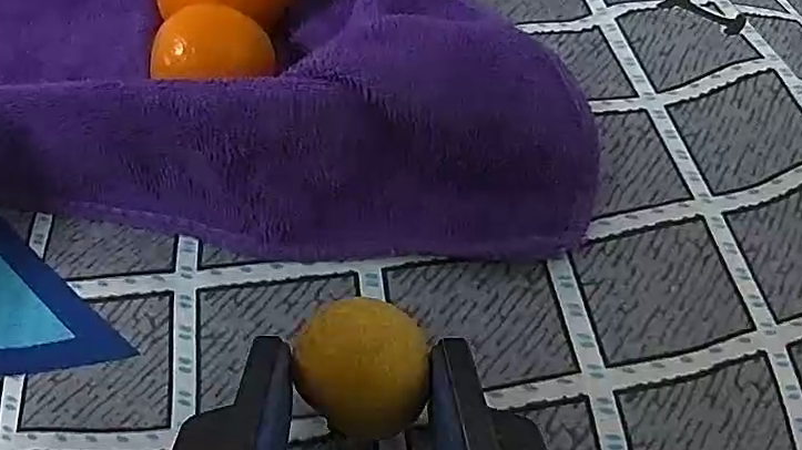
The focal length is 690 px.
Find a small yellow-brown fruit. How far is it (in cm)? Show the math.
Pixel: (361, 353)
Endpoints: (359, 298), (359, 438)
Apparent size = 438 − 298 = 140 px
Real size ≈ 2.4 cm
Depth = focal length × real size ÷ apparent size = 690 × 2.4 ÷ 140 = 11.8 cm
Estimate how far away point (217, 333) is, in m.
0.146
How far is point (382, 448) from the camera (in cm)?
12.5
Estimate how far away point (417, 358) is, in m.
0.114
